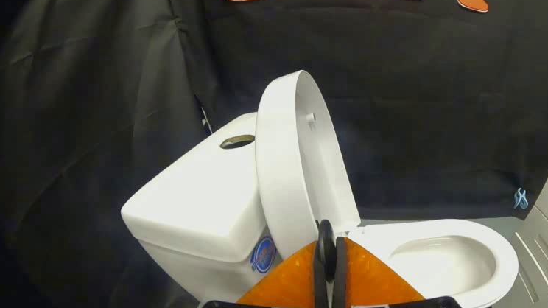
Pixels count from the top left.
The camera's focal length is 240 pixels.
- Euclidean the spot at pixel x=440, y=180–the open bowl at x=448, y=263: 65.6 centimetres
- 3D distance between the spot at pixel x=520, y=115 and the spot at pixel x=417, y=122: 59.0 centimetres
- depth of the spot at pixel x=478, y=201: 95.4 centimetres
- the open bowl at x=448, y=263 observed depth: 47.9 centimetres
